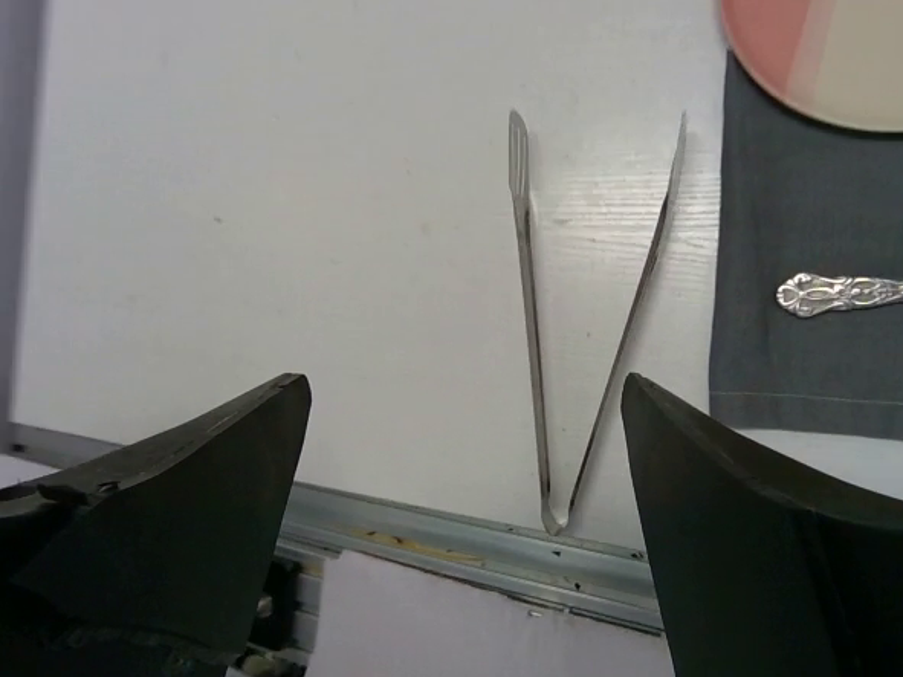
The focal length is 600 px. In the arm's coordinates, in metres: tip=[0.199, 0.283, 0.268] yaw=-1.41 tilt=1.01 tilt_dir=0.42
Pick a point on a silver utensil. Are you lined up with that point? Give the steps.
Silver utensil: pixel (871, 294)
Spot straight below the gripper: (628, 377)
Gap right in the picture ≈ 0.138 m
Gap up in the picture ≈ 0.049 m
Picture right, in the arm's axes = (cos(yaw), sin(yaw)) = (cos(-1.41), sin(-1.41)) = (0.160, -0.987)
Picture up, in the arm's axes = (-sin(yaw), cos(yaw)) = (0.987, 0.160)
Move = gap right × picture right + gap up × picture up = 0.138 × (0.160, -0.987) + 0.049 × (0.987, 0.160) = (0.070, -0.128) m
Goal = tip + move = (0.199, 0.283) + (0.070, -0.128) = (0.269, 0.155) m
Length of the move = √(0.070² + (-0.128)²) = 0.146 m
Lined up (within 0.02 m)? 0.146 ≥ 0.02, so no
